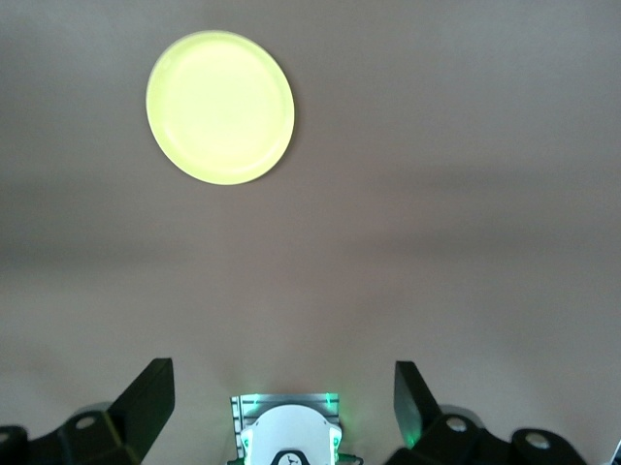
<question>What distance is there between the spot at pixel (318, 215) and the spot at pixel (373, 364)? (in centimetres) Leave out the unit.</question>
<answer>28.5</answer>
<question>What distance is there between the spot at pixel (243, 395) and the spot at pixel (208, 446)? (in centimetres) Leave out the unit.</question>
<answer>14.4</answer>
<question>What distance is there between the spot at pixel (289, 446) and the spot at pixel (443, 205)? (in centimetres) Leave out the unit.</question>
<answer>45.1</answer>
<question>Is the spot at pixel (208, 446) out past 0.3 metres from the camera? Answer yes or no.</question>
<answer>yes</answer>
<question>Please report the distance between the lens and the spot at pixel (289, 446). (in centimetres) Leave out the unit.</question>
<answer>60.4</answer>
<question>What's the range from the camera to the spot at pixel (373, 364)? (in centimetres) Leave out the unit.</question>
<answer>63.9</answer>
